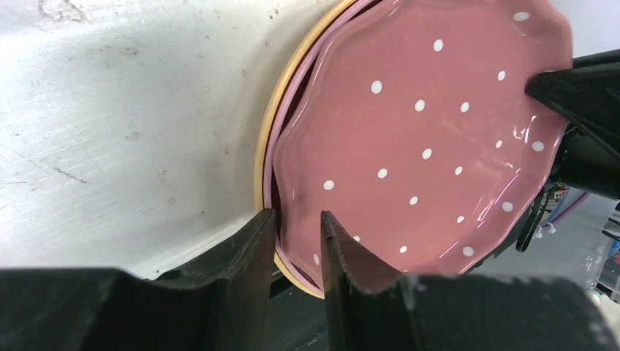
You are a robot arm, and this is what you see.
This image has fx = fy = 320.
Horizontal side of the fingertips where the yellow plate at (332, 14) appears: right
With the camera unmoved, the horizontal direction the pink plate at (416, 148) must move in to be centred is left.
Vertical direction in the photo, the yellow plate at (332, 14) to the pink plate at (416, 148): down.
